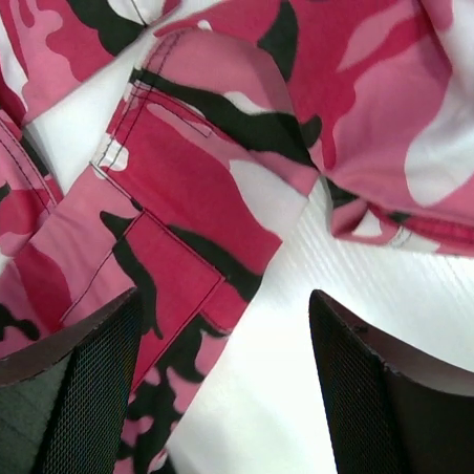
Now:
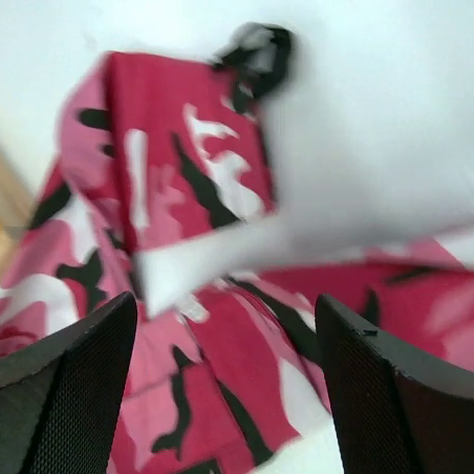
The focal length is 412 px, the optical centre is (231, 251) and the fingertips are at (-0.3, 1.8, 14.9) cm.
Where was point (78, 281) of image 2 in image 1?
out of view
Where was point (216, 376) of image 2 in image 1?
[164, 222]
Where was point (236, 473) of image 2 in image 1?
[230, 318]
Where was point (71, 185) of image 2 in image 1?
out of view
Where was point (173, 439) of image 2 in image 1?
[148, 321]
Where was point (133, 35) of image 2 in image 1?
out of view
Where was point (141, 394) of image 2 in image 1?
[88, 289]
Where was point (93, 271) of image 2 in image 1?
out of view
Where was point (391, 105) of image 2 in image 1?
out of view
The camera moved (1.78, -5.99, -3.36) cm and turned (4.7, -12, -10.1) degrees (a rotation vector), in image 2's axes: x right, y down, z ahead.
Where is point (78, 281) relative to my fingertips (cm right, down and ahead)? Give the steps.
In image 1: out of view, so can't triangulate
Depth by eye ≈ 35.3 cm
Right of the camera = (x − centre x) × depth ÷ focal length = (78 − 231) × 35.3 ÷ 412 = -13.1 cm
Down from the camera = (y − centre y) × depth ÷ focal length = (281 − 251) × 35.3 ÷ 412 = 2.6 cm
From the fingertips = (right, down, depth) − fingertips = (-13.1, 2.6, 35.3) − (-0.3, 1.8, 14.9) = (-12.8, 0.8, 20.4) cm
Between the fingers? no
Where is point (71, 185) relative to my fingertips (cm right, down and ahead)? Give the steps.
In image 1: out of view, so can't triangulate
Depth by eye ≈ 29.9 cm
Right of the camera = (x − centre x) × depth ÷ focal length = (71 − 231) × 29.9 ÷ 412 = -11.6 cm
Down from the camera = (y − centre y) × depth ÷ focal length = (185 − 251) × 29.9 ÷ 412 = -4.8 cm
From the fingertips = (right, down, depth) − fingertips = (-11.6, -4.8, 29.9) − (-0.3, 1.8, 14.9) = (-11.3, -6.6, 15.0) cm
Between the fingers? no
